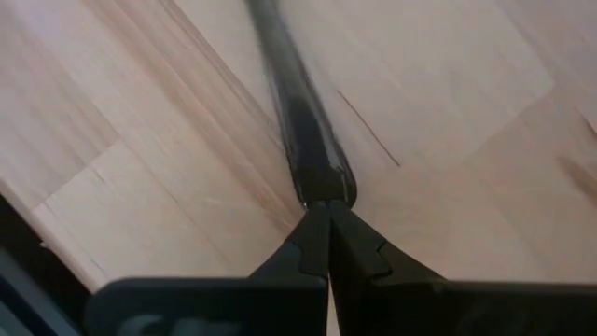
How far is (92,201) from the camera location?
0.108m

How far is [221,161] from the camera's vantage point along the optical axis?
10.9 cm

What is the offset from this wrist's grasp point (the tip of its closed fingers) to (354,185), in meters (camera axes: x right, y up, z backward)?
(0.010, 0.012, -0.001)

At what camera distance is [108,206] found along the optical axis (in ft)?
0.356

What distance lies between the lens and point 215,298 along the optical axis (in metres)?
0.034

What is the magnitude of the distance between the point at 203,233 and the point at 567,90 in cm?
14.5

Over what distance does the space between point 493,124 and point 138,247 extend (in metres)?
0.139

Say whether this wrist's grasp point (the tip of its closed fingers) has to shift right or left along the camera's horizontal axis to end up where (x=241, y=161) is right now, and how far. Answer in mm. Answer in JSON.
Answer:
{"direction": "left", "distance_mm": 32}

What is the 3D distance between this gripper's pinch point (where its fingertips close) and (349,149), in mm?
26

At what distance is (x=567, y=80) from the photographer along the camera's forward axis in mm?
111

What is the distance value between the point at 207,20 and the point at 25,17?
6.2 centimetres

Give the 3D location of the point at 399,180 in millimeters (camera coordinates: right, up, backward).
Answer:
(37, -5, -112)

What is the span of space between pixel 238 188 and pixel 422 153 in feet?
0.225

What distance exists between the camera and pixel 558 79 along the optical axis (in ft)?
0.364

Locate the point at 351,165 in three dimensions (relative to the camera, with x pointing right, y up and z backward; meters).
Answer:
(0.019, 0.001, -0.111)

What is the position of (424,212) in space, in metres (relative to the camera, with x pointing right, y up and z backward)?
(0.047, -0.017, -0.113)

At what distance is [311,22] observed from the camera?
0.107 metres

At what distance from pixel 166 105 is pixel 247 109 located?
0.029 metres

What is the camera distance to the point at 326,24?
10.7 centimetres

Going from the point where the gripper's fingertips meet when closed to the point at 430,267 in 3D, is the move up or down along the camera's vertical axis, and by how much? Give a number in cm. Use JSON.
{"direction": "down", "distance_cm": 2.0}

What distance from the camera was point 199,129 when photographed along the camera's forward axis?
10.8cm

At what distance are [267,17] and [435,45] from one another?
0.061 meters
